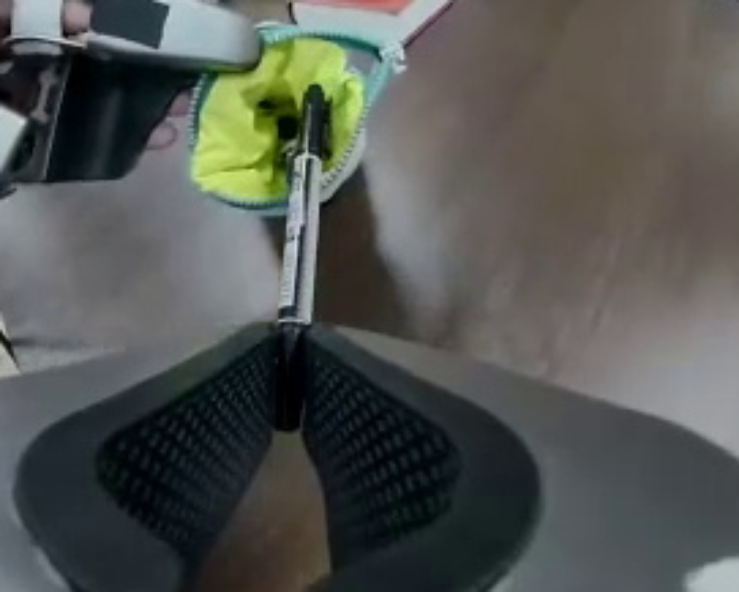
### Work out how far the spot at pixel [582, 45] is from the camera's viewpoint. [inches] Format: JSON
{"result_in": 14.8}

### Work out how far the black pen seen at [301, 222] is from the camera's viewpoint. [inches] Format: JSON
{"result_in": 5.1}

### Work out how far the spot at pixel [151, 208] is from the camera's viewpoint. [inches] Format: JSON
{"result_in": 13.3}

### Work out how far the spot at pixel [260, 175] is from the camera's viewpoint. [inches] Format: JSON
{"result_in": 7.4}

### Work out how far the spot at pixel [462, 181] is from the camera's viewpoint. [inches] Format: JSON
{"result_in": 12.2}

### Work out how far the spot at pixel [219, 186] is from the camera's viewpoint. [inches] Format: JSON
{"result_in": 7.1}

